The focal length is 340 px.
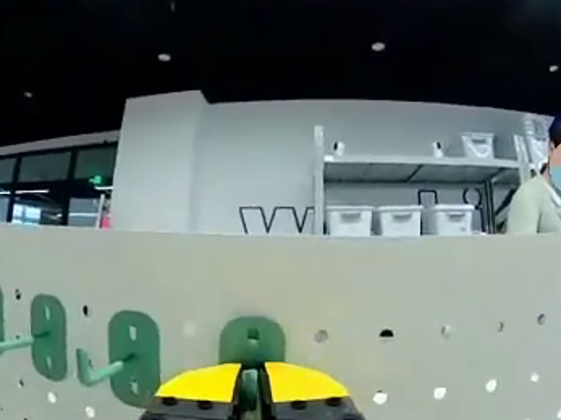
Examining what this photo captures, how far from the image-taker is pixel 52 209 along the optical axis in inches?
130.98

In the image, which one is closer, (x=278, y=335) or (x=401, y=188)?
(x=278, y=335)

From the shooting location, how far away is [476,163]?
2.11m

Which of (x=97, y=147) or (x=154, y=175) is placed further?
(x=97, y=147)

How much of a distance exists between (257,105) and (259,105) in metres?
0.01

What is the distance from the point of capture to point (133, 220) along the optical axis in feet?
8.31

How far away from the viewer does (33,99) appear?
2.66m

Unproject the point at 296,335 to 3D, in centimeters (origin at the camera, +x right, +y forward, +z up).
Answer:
(0.7, 12.4, -4.7)

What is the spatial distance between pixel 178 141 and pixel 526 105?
3.29 meters

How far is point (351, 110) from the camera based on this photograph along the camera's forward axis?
279.8 cm

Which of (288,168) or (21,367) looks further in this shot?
(288,168)

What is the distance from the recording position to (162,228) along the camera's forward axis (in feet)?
8.21

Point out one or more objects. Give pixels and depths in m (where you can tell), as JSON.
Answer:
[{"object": "white pegboard", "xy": [485, 356], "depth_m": 0.115}, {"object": "green hook", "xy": [251, 343], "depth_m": 0.122}, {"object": "person", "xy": [550, 194]}]

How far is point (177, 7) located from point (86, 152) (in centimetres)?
220.6

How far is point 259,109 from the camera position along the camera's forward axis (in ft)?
9.46

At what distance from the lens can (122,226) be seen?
2528 mm

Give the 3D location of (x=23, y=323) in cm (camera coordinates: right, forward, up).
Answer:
(-13.1, 13.3, -6.1)

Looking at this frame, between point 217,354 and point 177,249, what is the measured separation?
45 mm
